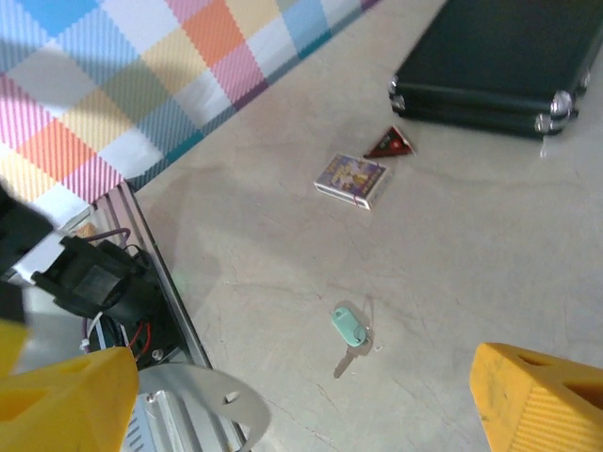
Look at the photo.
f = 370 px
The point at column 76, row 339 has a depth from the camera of 21.4 inches.
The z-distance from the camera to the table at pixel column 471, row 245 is 15.6 inches.
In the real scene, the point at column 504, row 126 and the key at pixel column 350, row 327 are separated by 11.6 inches, point to point.
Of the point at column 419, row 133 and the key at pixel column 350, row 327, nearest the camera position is the key at pixel column 350, row 327.
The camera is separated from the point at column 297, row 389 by 15.1 inches.
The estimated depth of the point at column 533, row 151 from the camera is 16.8 inches.
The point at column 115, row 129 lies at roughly 26.3 inches from the camera.
